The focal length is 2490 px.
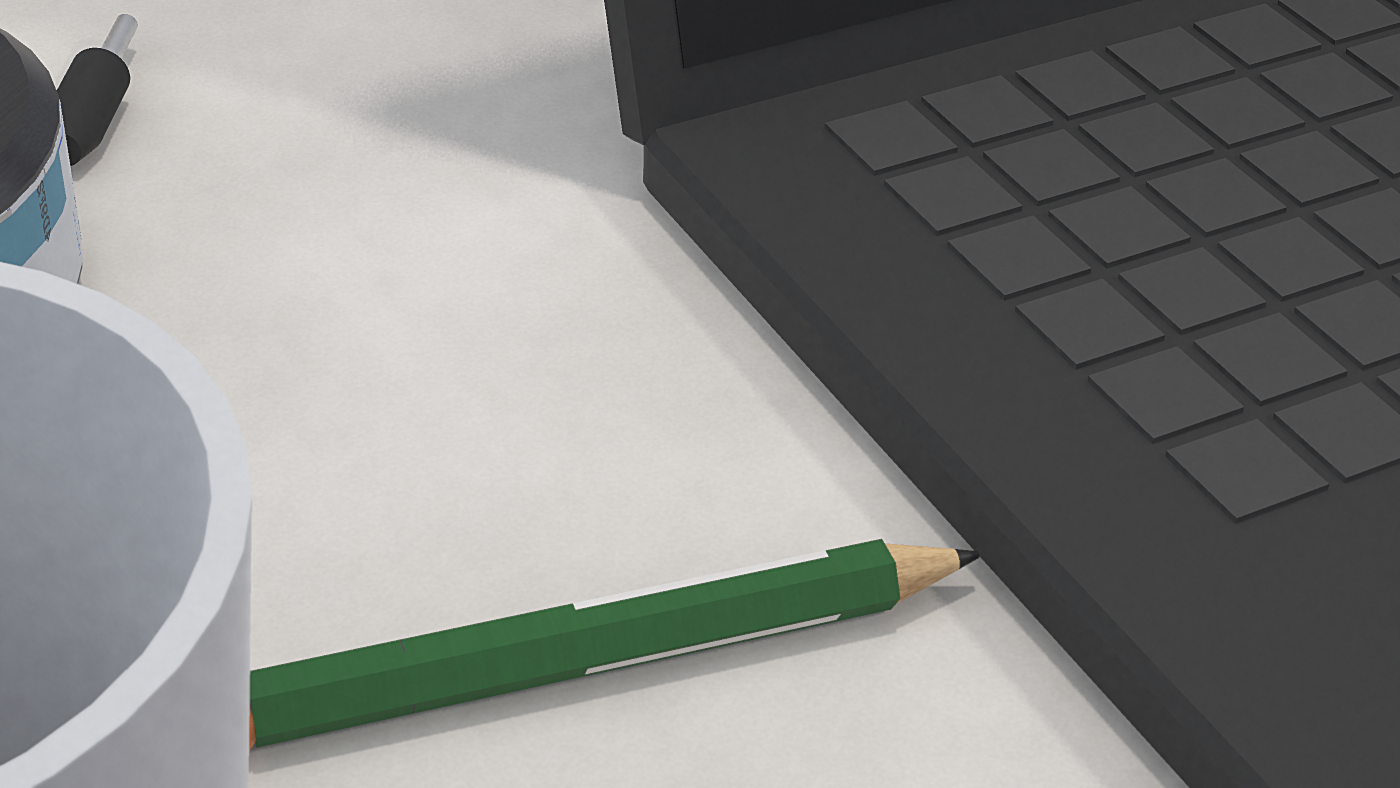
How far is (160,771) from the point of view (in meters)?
0.177

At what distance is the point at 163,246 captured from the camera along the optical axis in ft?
1.327

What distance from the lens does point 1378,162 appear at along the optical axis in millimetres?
409

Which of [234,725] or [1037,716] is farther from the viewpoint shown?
[1037,716]

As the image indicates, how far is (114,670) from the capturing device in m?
0.226

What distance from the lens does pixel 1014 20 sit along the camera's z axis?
17.32 inches

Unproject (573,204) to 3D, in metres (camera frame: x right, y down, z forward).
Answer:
(-0.021, -0.032, 0.417)

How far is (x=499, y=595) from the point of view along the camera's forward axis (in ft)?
1.122

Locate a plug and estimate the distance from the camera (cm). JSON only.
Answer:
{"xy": [95, 89], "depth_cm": 42.4}

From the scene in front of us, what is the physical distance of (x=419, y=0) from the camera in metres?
0.469

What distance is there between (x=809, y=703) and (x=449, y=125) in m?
0.151

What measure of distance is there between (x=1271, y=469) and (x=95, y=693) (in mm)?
180

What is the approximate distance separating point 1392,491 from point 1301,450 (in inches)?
0.55

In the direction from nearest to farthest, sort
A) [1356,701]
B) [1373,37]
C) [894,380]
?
1. [1356,701]
2. [894,380]
3. [1373,37]

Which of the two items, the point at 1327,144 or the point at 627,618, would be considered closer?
the point at 627,618

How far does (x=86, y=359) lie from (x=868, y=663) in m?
0.151

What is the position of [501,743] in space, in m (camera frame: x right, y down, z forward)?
(-0.026, 0.045, 0.320)

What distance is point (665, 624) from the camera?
32.7 centimetres
